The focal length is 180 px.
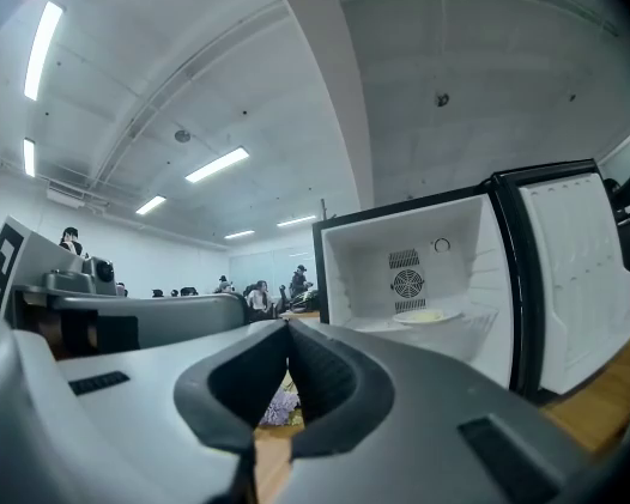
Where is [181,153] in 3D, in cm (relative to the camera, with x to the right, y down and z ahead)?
(-230.5, -170.2, 236.4)

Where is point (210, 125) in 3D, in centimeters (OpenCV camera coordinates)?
(-150.4, -186.6, 200.3)

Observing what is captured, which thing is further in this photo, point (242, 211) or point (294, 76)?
point (242, 211)

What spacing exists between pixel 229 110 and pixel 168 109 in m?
0.879

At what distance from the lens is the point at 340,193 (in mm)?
4510

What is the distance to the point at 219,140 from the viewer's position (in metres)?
2.338

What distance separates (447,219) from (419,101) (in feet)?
9.372

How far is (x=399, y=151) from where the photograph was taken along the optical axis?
9.794 ft

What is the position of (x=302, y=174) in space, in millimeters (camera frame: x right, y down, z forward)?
(-240, -1638, 3589)

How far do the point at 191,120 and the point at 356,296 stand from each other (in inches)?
118.86

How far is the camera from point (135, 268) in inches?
130.14

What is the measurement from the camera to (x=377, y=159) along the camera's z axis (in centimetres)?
322.1

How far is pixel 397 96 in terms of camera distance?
1900 mm

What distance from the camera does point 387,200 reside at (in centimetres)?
463.2

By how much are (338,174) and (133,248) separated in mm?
5467

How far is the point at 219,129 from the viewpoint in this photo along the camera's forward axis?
2.141m

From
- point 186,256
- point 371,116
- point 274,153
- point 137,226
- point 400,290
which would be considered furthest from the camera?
point 186,256

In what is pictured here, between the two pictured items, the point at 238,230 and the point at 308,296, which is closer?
the point at 308,296

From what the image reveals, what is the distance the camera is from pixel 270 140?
258.3cm

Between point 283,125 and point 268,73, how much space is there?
0.847 m

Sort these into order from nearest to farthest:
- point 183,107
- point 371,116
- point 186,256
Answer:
1. point 183,107
2. point 371,116
3. point 186,256

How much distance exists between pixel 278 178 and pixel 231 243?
305.3cm

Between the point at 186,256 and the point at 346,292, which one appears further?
the point at 186,256
